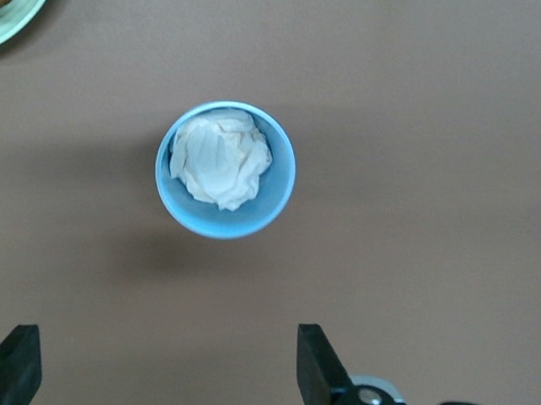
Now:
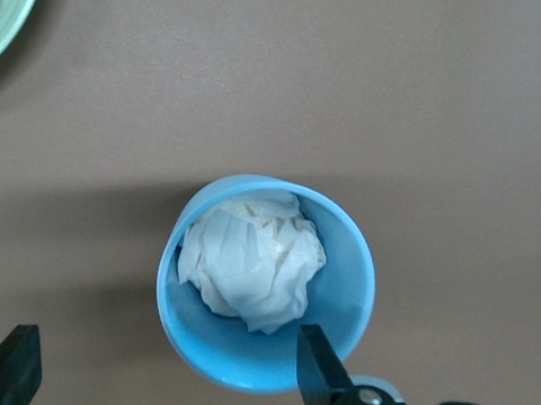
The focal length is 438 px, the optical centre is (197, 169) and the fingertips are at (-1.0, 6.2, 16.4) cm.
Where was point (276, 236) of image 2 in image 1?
[240, 146]
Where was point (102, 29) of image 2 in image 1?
out of view
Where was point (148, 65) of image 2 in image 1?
[145, 20]
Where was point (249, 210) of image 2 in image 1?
[220, 128]
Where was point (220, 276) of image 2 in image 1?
[199, 173]
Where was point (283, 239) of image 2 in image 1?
[244, 147]
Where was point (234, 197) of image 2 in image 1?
[209, 117]
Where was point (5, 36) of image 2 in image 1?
out of view
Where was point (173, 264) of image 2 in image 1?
[166, 165]
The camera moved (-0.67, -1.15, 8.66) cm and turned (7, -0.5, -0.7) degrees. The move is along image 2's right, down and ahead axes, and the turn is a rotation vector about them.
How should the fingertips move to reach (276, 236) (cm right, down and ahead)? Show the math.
Match in image 1: (240, 146)
Lens distortion: small
Corrected for the turn = (240, 146) rotated by (-7, 0.5, 0.7) degrees = (244, 200)
Shift in y = 200 - 236 = -36 px
Pixels from centre = 200 - 169 = 31 px
Depth = (focal length * move down - pixels from centre * move ahead) / shift = (438 * (-1.15) - 31 * 8.66) / (-36) = (-503.7 - 268.46) / (-36) = -772.16 / (-36) = 21.4 cm
Right of the camera = (x - centre x) * depth / focal length = (276 - 197) * 21.4 / 438 = 3.9 cm
Down from the camera = (y - centre y) * depth / focal length = (236 - 169) * 21.4 / 438 = 3.3 cm
From the fingertips = (right, down, depth) - fingertips = (3.9, 3.3, 21.4) - (-1.0, 6.2, 16.4) = (4.9, -2.9, 5.0) cm
Between the fingers? no
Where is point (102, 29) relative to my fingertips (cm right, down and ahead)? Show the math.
Match in image 1: out of view, so can't triangulate
Estimated depth: about 24.4 cm
Right of the camera = (x - centre x) * depth / focal length = (102 - 197) * 24.4 / 438 = -5.3 cm
Down from the camera = (y - centre y) * depth / focal length = (29 - 169) * 24.4 / 438 = -7.8 cm
From the fingertips = (right, down, depth) - fingertips = (-5.3, -7.8, 24.4) - (-1.0, 6.2, 16.4) = (-4.3, -14.0, 8.0) cm
Between the fingers? no
